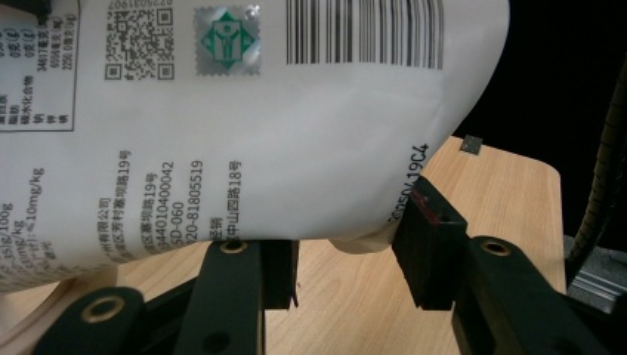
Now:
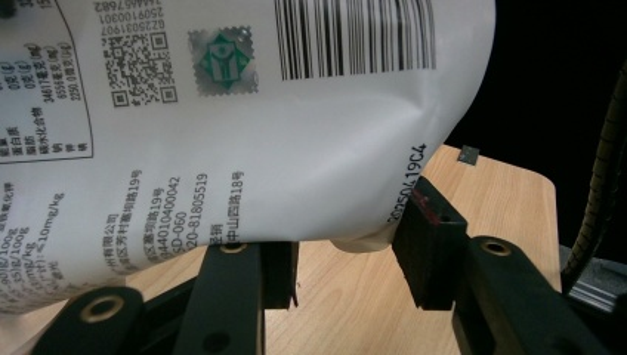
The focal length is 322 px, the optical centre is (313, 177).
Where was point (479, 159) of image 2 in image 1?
[482, 148]
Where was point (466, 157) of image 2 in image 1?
[469, 147]
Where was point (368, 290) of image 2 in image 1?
[368, 280]
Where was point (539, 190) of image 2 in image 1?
[543, 178]
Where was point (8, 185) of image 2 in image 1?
out of view
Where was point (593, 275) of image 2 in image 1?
[602, 267]
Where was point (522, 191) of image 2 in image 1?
[526, 180]
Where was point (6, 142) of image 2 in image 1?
out of view
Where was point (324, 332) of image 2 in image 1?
[323, 321]
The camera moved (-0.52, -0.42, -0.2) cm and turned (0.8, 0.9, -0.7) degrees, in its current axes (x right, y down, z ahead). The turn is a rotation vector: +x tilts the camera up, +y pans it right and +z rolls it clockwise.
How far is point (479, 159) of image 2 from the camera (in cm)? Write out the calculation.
Same point in image 1: (482, 148)
Lens distortion: small
Without the rotation = (482, 148) rotated by (-0.8, -0.9, 0.7) degrees = (476, 155)
Shift in y = 155 - 159 = -4 px, too small to triangulate
Depth by eye ~ 38.9 cm
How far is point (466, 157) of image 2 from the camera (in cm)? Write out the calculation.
Same point in image 1: (469, 147)
Lens distortion: small
Without the rotation = (469, 147) rotated by (-0.8, -0.9, 0.7) degrees = (463, 154)
Shift in x = 463 - 466 = -3 px, too small to triangulate
Depth by eye ~ 38.9 cm
